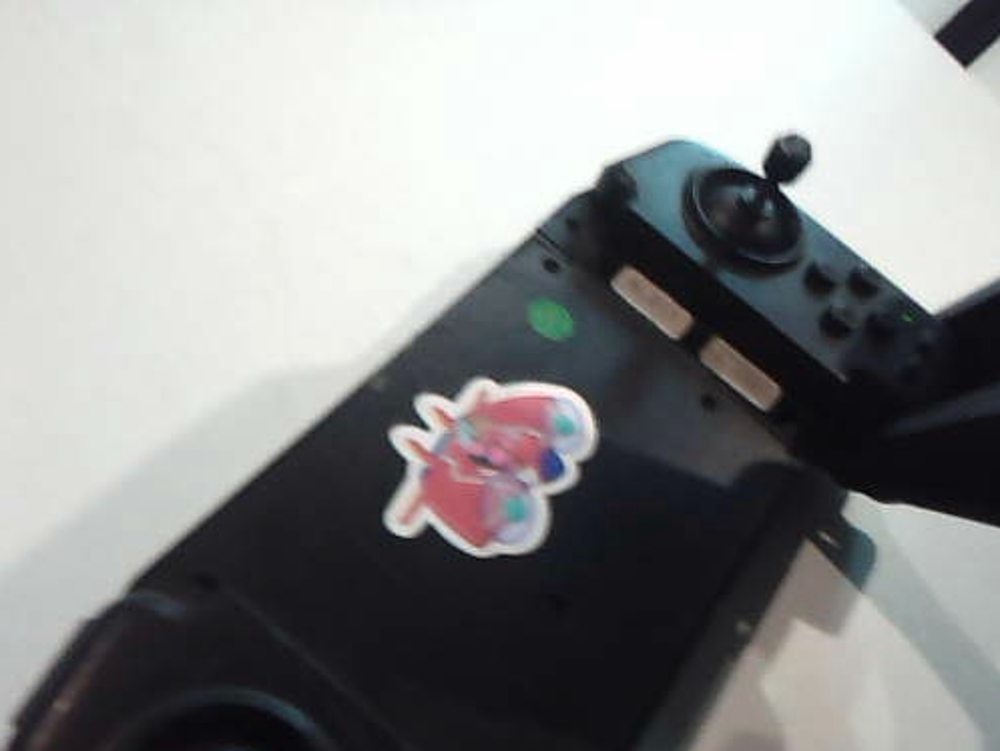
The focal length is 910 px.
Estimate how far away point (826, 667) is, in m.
0.224
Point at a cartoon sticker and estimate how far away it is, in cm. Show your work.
Position in the image: (496, 450)
Opposite edges: (406, 461), (578, 475)
Apparent size = √((578 − 406)² + (475 − 461)²) = 173 px
Actual size ≈ 3.4 cm
Distance = focal length × actual size ÷ apparent size = 910 × 3.4 ÷ 173 = 17.9 cm
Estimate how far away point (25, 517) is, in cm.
16.1
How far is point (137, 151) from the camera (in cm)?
20.0
